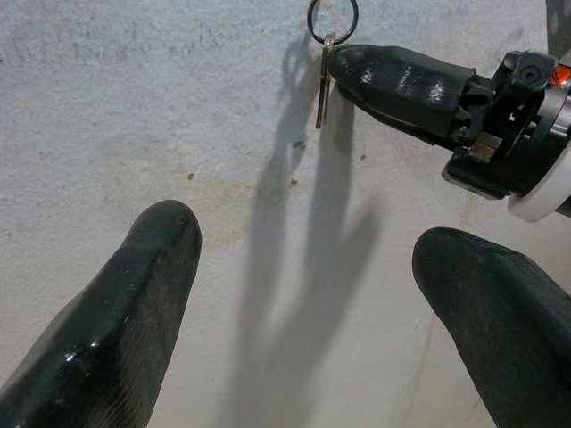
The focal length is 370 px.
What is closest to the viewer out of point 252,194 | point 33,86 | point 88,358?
point 88,358

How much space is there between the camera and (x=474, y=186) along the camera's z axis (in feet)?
0.546

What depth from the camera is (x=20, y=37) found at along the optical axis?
14.0cm

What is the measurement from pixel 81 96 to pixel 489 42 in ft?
0.793

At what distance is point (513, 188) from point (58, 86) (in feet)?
0.661

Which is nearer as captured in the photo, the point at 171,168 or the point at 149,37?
the point at 149,37

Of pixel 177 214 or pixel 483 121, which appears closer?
pixel 177 214

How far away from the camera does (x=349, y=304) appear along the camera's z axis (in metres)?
0.320

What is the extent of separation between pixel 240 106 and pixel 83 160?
0.081 metres

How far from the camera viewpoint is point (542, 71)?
0.142m

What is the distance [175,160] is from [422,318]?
31.1 cm

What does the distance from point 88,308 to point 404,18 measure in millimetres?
212

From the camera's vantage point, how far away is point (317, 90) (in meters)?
0.201

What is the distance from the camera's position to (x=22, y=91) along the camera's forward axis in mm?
148

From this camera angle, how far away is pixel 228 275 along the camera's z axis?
245 mm

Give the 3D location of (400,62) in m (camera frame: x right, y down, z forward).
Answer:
(0.052, -0.071, 0.167)

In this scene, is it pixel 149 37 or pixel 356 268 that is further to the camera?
pixel 356 268

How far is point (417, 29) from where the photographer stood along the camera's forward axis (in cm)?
20.5

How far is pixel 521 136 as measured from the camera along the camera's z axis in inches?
5.84

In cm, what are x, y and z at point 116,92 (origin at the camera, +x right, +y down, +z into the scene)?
(-7.7, -5.6, 16.2)

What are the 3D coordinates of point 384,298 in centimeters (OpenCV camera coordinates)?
(9.0, 7.7, 33.6)

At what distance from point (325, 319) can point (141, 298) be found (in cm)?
27.2

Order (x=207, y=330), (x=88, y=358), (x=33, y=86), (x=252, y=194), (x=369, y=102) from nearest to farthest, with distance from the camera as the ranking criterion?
(x=88, y=358) → (x=33, y=86) → (x=369, y=102) → (x=252, y=194) → (x=207, y=330)
